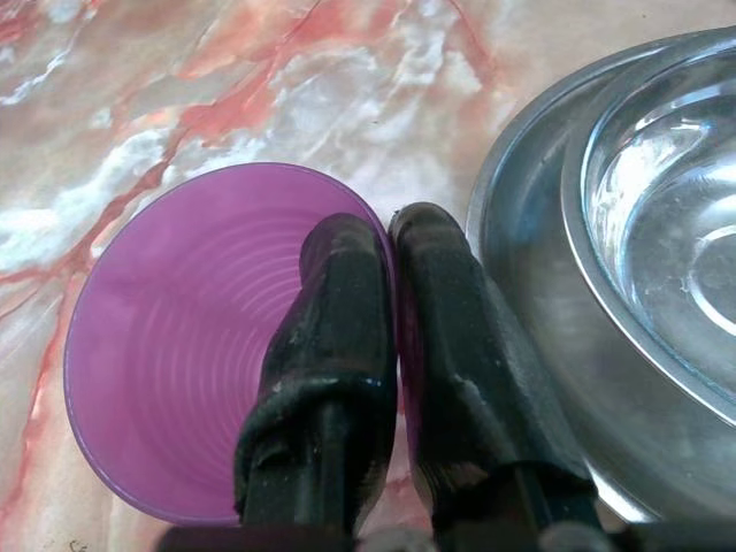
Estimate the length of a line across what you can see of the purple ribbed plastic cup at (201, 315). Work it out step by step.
Physical size ≈ 7.9 cm
Edge pixels: (116, 494), (275, 163)
Size in pixels = √((275 - 116)² + (494 - 163)²) = 367 px
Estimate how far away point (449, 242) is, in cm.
7.9
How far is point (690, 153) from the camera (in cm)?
16.7
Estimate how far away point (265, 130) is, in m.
0.269
